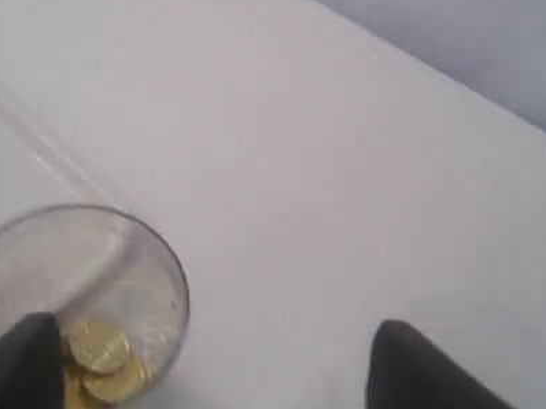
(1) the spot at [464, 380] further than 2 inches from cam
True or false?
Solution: true
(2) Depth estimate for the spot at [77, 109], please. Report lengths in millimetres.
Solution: About 464 millimetres from the camera.
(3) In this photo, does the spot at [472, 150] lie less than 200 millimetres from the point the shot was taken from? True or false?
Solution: false
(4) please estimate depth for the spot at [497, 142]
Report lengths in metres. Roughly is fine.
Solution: Its depth is about 0.54 metres.
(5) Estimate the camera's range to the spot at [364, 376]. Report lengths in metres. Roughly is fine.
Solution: Maybe 0.42 metres.
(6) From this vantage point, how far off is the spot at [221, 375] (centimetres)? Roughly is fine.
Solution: About 40 centimetres from the camera.
